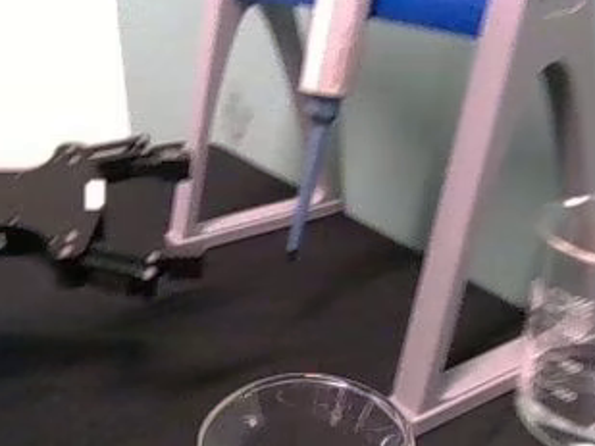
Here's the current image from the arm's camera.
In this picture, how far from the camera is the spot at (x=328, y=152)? 70.2 cm
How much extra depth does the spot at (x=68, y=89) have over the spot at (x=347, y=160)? 38.3 cm
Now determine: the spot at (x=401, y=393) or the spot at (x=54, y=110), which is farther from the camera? The spot at (x=54, y=110)
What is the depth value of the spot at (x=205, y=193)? 75.0 cm
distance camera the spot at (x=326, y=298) 55.2 cm
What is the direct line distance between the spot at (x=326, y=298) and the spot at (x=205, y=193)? 24.3 cm
